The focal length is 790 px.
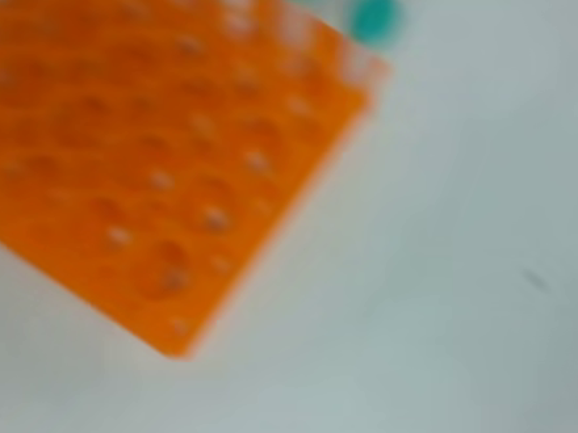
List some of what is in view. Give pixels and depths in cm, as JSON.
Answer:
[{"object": "rack", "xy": [101, 150], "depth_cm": 36.0}]

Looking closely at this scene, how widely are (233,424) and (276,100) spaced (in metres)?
0.16

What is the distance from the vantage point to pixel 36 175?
1.156 ft

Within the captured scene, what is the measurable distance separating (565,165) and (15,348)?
0.993 feet

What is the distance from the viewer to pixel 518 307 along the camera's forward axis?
415mm

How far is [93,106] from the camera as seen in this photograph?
0.36 meters

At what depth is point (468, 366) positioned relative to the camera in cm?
40.8

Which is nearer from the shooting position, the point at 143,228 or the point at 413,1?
the point at 143,228

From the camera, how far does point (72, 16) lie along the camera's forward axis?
361 millimetres

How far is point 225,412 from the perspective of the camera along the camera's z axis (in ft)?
1.30

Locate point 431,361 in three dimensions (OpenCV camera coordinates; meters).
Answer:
(0.072, 0.074, 0.407)

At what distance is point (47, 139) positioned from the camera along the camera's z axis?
1.158 ft

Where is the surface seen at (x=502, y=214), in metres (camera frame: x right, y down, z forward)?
(0.112, -0.001, 0.424)

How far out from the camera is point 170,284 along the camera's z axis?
358 millimetres

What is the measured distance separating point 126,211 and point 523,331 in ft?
0.69

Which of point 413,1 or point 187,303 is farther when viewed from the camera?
point 413,1

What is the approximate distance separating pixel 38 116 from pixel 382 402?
217 mm
